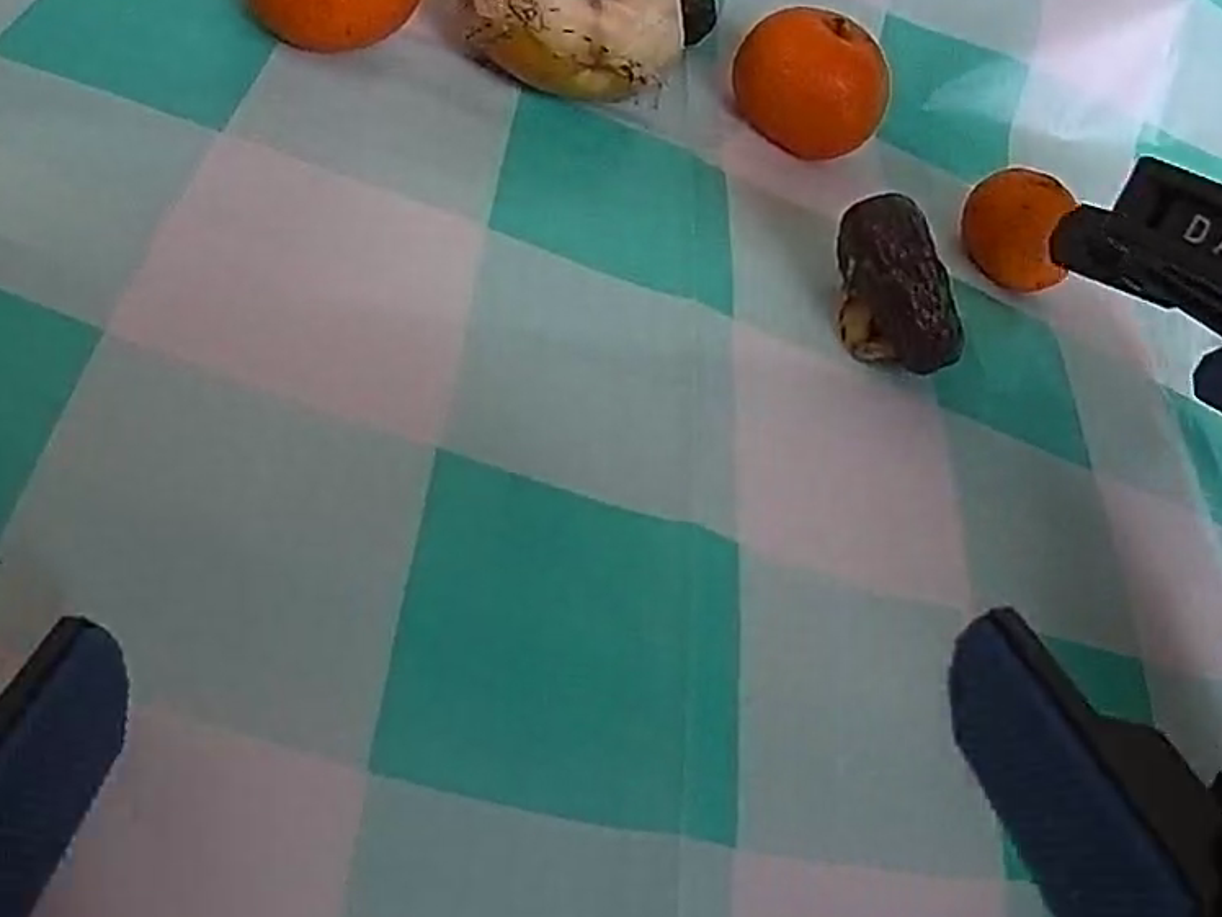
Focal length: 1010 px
Question: As seen in the photo, which lies farther from the camera: the dark wrinkled fruit located at (894,313) or the orange located at (812,77)?
Answer: the orange

Question: What's the end-to-end length of the dark wrinkled fruit located at (894,313)? No need to be exact.
Answer: ~0.04 metres

Question: Tell me the distance between the orange located at (812,77) and the dark wrinkled fruit located at (894,313). No need to be exact.
Answer: ~0.08 metres

